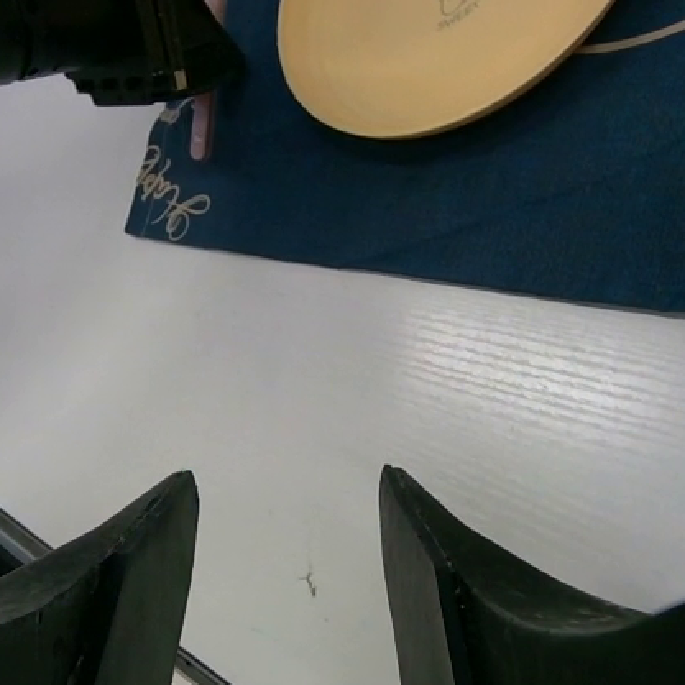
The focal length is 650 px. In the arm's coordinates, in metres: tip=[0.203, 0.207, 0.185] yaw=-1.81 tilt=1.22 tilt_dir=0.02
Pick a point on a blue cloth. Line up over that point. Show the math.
Blue cloth: pixel (656, 179)
Spot straight below the gripper: (518, 524)
Offset right in the image ≈ 0.074 m
Offset up in the image ≈ 0.135 m
Image right, in the arm's axes = (cos(yaw), sin(yaw)) = (cos(-1.81), sin(-1.81)) = (-0.237, -0.972)
Image up, in the arm's axes = (-sin(yaw), cos(yaw)) = (0.972, -0.237)
Move = offset right × image right + offset up × image up = 0.074 × (-0.237, -0.972) + 0.135 × (0.972, -0.237) = (0.114, -0.104) m
New position = tip + move = (0.203, 0.207) + (0.114, -0.104) = (0.317, 0.103) m
Distance to move = √(0.114² + (-0.104)²) = 0.154 m
Lined up before moving (within 0.02 m)? 0.154 ≥ 0.02, so no
